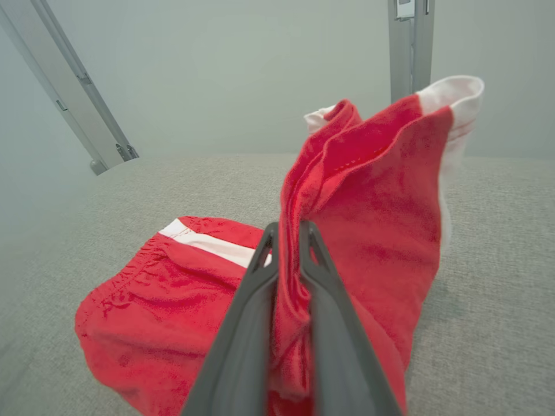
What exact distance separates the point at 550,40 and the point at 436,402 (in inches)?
20.66

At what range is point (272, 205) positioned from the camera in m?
0.30

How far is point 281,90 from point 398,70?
0.24 meters

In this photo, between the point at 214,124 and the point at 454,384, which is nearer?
the point at 454,384

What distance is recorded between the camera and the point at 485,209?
0.737 ft

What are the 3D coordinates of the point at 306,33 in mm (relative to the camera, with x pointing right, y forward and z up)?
(56, 536, 332)

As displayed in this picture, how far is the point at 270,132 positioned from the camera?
70.2cm

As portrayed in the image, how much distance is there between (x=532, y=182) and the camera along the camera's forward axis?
235mm

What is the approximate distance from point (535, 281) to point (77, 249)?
0.46m

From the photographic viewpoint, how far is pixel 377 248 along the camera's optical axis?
0.13 meters

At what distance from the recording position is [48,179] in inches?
31.77

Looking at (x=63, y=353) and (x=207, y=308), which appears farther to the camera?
(x=63, y=353)

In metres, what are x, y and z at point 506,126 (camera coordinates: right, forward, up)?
(0.390, 0.470, 0.139)

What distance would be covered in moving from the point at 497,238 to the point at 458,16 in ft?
1.34

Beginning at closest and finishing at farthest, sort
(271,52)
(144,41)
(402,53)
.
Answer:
(402,53) < (271,52) < (144,41)

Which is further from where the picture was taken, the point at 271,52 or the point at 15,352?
the point at 271,52

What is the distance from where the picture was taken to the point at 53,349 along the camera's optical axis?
0.770 feet

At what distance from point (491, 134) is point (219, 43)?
0.57 metres

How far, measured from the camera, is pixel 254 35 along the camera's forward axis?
1.908ft

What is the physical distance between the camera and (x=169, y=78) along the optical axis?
0.74m

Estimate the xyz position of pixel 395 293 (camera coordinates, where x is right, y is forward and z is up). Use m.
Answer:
(0.058, 0.139, -0.042)

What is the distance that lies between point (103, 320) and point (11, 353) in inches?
6.68

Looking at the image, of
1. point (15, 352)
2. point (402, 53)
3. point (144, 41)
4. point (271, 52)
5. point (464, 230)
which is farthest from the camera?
point (144, 41)
